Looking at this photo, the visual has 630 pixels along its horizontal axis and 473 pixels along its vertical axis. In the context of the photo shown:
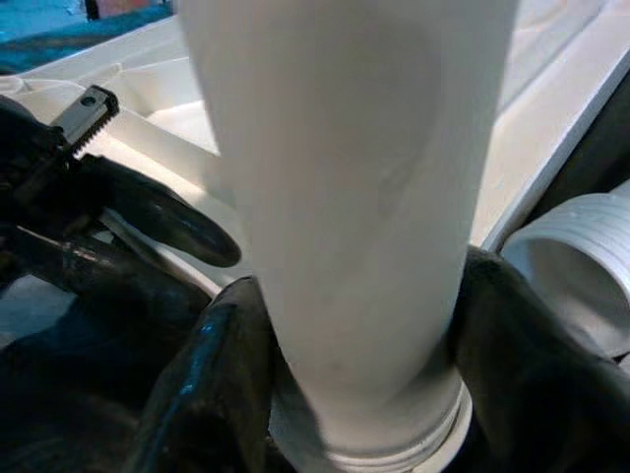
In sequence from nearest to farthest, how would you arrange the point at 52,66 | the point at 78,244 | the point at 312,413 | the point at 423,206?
the point at 423,206, the point at 312,413, the point at 78,244, the point at 52,66

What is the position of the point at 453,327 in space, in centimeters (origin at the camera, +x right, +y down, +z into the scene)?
(2.5, 1.7, 7.1)

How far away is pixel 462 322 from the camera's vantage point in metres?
0.068

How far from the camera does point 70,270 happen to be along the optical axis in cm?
13.1

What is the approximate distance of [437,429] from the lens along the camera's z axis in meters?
0.083

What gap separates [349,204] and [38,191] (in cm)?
13.8

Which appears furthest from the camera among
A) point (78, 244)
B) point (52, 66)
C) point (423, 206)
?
point (52, 66)

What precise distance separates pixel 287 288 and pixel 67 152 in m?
0.137

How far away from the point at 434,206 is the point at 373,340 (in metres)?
0.024

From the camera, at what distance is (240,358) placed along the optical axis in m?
0.062

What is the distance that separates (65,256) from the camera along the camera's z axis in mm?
132

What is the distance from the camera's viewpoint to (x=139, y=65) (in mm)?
287

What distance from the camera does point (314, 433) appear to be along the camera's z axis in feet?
0.261

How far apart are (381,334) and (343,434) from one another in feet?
0.092

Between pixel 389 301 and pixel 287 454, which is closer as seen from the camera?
pixel 389 301

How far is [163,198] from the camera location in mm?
158

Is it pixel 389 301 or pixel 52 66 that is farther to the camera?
pixel 52 66

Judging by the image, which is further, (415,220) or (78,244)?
(78,244)

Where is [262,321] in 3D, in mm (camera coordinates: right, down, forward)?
(-9, 16, 70)

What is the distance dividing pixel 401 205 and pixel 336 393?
0.126 ft

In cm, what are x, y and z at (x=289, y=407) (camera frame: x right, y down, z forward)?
(-0.5, 3.5, 7.9)

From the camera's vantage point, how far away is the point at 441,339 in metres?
0.070
